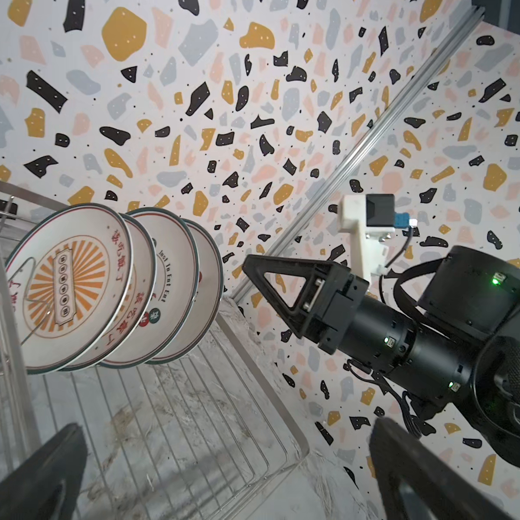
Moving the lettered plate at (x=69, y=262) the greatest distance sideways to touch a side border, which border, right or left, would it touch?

Right

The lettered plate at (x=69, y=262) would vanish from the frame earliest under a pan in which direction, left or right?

Right

